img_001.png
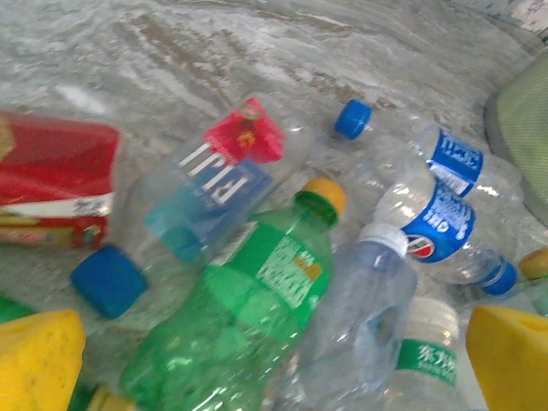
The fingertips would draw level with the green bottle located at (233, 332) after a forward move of 5.7 cm.
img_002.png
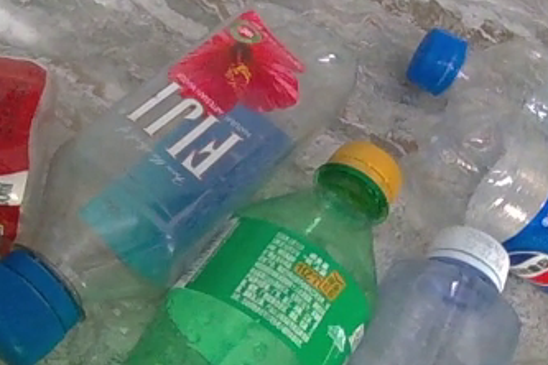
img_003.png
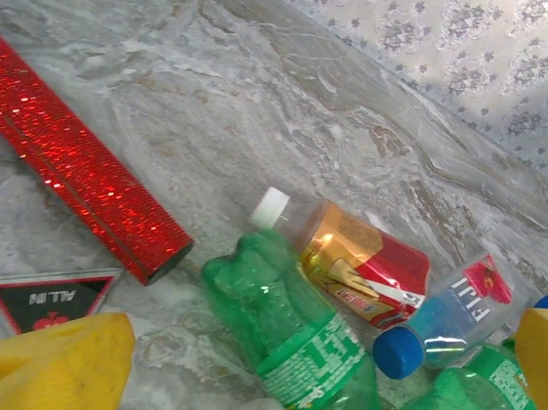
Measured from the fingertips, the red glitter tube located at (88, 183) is 18.8 cm away.
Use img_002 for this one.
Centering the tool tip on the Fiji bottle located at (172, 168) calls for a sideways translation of 4.1 cm left.
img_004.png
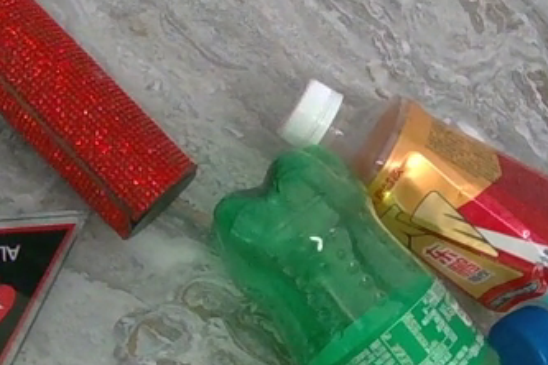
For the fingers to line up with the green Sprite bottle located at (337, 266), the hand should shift 1.3 cm right.
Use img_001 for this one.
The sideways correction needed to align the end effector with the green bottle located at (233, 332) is 1.7 cm left.
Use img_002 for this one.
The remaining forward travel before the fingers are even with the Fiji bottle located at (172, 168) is 10.7 cm.
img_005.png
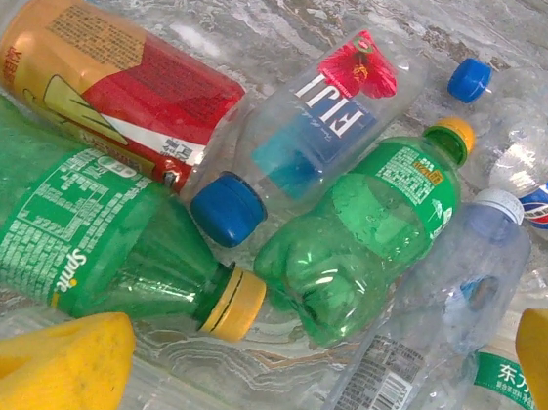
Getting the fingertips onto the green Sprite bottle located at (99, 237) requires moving 7.6 cm left, 0.1 cm up and 4.0 cm forward.
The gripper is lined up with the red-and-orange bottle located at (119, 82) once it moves 8.3 cm left and 4.4 cm up.
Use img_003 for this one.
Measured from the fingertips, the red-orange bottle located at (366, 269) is 16.9 cm away.
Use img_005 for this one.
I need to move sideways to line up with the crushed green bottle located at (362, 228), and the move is 1.8 cm right.
